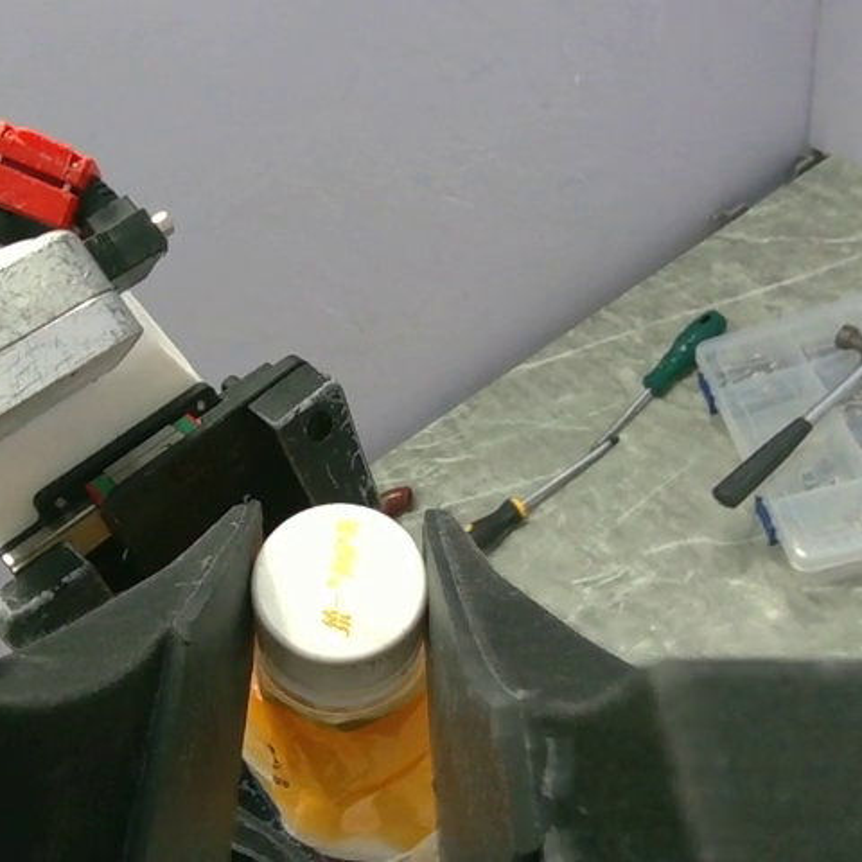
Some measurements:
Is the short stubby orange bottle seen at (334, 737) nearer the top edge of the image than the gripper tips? No.
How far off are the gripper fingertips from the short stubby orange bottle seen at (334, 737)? About 3.8 centimetres from the short stubby orange bottle seen at (334, 737).
